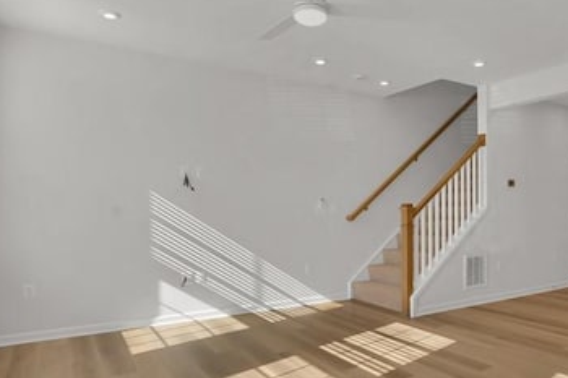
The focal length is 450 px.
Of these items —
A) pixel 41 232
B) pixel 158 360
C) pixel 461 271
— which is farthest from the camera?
pixel 461 271

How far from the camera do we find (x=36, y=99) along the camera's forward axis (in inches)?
185

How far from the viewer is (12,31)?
4656 millimetres

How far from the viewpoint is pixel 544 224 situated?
20.6 ft

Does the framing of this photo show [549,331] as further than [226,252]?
No

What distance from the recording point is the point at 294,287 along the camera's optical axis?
581 cm

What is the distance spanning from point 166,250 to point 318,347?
2.06 metres

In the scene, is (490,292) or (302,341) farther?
(490,292)

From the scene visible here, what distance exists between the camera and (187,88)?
5328 millimetres

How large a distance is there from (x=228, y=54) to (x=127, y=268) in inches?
98.1

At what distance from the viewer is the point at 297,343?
4.21m

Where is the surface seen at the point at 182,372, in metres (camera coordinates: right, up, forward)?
(-0.77, -1.44, 3.59)

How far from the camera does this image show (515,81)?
552 centimetres

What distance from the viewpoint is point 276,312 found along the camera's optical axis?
5.48 meters

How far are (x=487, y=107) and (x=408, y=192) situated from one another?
1721mm

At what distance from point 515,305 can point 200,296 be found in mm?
3893

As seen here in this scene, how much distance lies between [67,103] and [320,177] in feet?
9.68

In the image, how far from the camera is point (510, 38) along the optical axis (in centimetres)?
428

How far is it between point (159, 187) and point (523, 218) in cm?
484

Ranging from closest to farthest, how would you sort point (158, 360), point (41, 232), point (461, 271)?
1. point (158, 360)
2. point (41, 232)
3. point (461, 271)

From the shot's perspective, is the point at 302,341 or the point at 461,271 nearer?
the point at 302,341

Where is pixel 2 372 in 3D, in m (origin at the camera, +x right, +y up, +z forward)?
(-2.13, -1.43, 3.72)

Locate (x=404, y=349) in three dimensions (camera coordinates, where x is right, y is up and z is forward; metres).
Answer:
(1.09, -1.44, 3.85)
